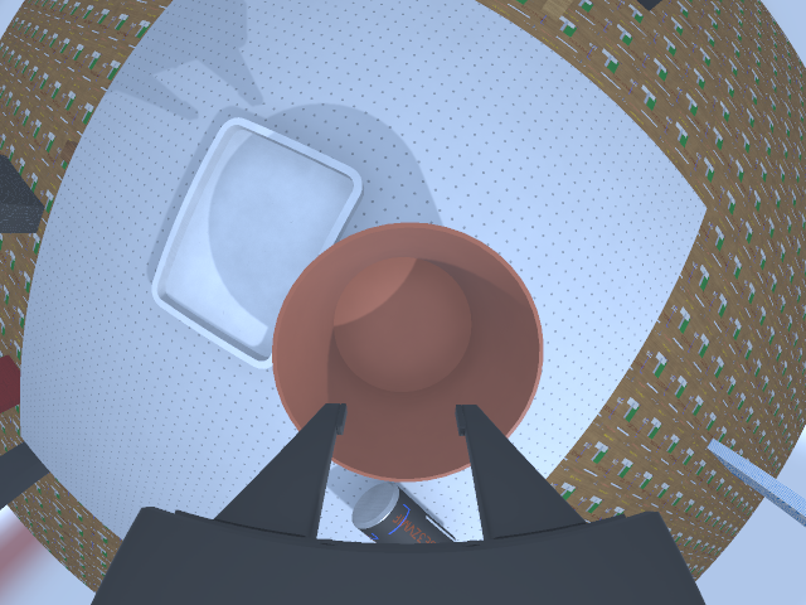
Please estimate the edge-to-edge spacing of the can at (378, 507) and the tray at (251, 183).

0.180 metres

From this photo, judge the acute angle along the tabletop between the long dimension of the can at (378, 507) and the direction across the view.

53 deg

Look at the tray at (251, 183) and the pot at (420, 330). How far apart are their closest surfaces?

0.019 metres

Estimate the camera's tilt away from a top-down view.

8 deg

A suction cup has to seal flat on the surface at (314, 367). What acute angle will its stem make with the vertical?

81 deg

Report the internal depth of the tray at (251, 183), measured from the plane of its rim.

0.016 metres

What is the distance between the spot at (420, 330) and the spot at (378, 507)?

0.191 metres

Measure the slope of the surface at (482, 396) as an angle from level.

81 deg

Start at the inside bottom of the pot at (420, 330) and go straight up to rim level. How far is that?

0.121 metres

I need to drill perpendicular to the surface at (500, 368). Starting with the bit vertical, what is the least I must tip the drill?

81 deg

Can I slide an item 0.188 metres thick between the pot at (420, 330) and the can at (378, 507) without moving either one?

no

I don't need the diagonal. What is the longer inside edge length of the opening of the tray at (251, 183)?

0.194 metres

